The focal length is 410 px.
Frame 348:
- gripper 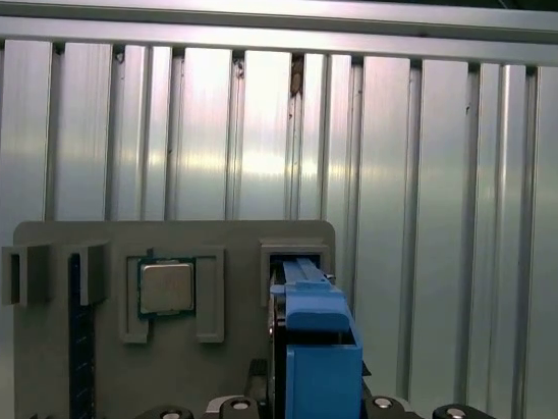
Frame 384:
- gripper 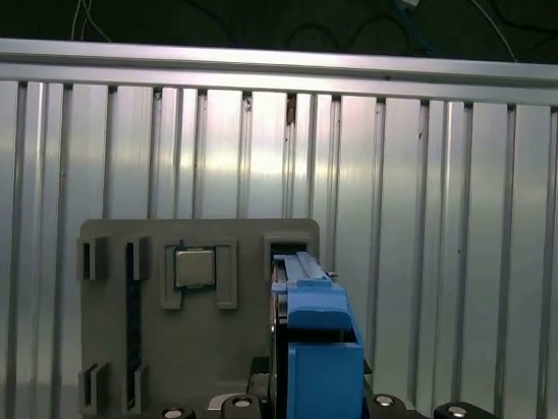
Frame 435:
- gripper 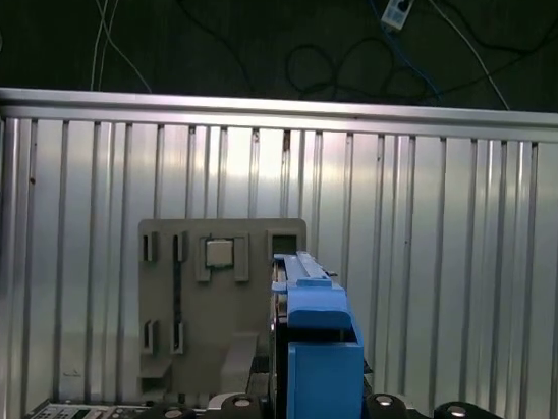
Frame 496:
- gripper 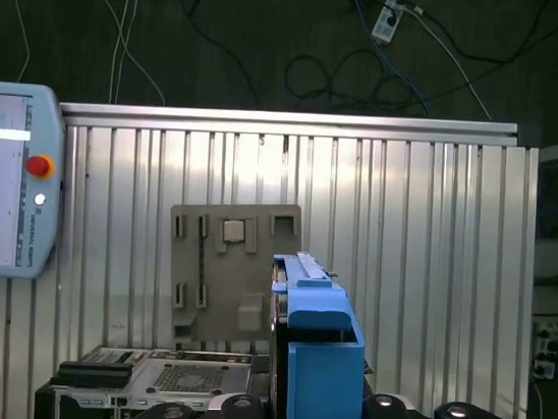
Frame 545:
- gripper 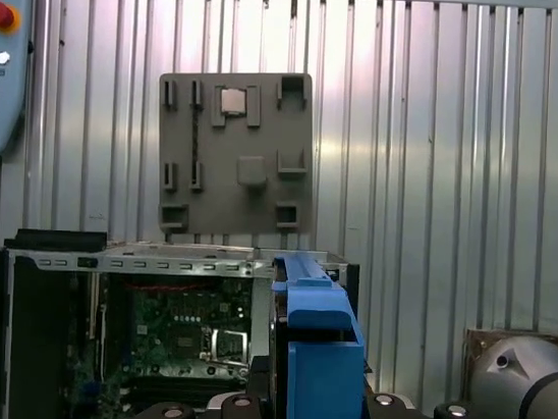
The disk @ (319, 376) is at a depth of 10.9 centimeters.
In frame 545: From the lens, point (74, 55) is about 56.2 centimeters away.
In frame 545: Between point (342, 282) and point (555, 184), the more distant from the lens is point (555, 184).
